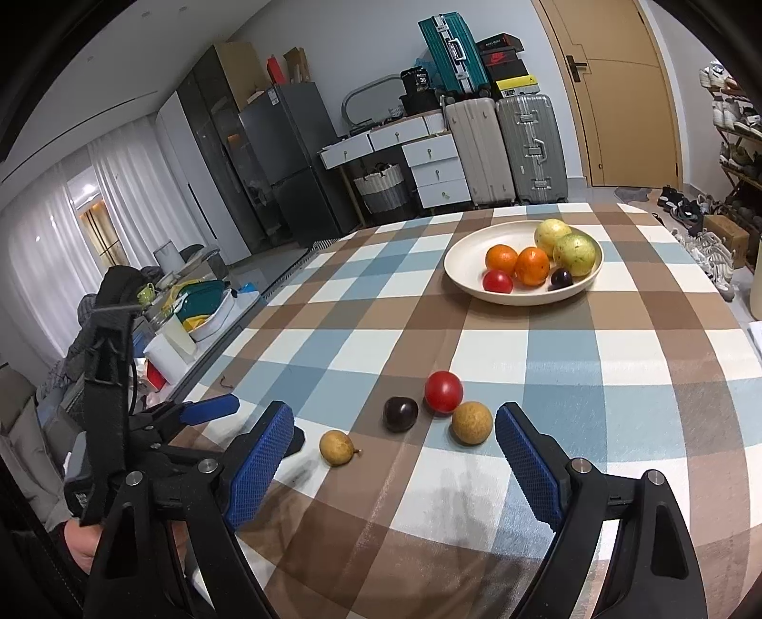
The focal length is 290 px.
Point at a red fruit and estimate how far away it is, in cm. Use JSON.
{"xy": [443, 392], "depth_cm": 20.0}
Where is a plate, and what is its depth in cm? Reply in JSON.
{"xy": [464, 261], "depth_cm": 36.3}
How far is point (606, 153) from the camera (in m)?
1.427
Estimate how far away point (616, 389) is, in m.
0.168
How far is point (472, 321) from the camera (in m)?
0.286
